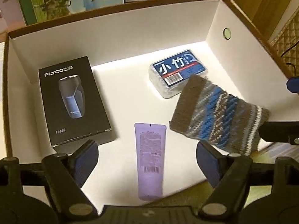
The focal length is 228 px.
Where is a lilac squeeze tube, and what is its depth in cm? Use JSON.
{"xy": [150, 155], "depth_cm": 28.5}
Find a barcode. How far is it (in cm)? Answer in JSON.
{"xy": [172, 79], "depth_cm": 34.5}
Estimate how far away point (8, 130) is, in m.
0.191
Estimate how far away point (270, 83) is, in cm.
30.5
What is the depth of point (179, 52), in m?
0.377
